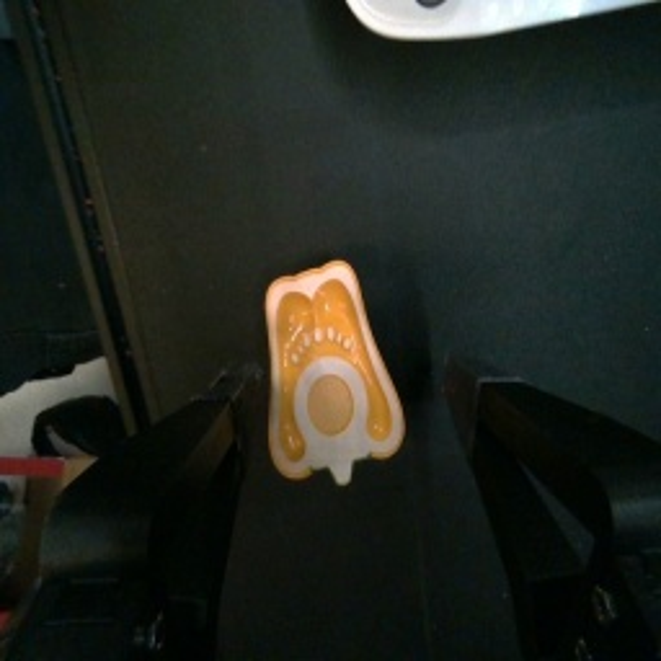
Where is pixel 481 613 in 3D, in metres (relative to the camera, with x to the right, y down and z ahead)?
(0.068, 0.098, 0.184)

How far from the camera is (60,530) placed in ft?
0.23

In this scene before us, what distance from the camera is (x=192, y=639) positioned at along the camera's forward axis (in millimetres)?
97

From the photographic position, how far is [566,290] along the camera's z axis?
0.502 ft

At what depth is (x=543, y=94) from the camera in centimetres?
13.9

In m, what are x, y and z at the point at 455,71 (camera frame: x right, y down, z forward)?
(0.042, -0.066, 0.138)

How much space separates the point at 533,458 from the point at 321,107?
0.11m

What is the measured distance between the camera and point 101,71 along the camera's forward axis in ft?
0.46

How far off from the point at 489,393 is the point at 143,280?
126 mm

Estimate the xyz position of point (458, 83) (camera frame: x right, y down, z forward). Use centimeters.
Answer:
(4.3, -6.3, 13.9)

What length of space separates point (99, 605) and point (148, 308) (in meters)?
0.10

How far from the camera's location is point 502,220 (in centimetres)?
14.8

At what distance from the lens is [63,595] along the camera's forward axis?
0.07 metres

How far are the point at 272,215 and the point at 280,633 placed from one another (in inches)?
5.59

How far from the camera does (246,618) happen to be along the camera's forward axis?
0.18 metres

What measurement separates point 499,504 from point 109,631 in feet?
0.31

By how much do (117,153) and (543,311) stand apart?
16.4 centimetres

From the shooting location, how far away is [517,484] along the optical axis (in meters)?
0.12
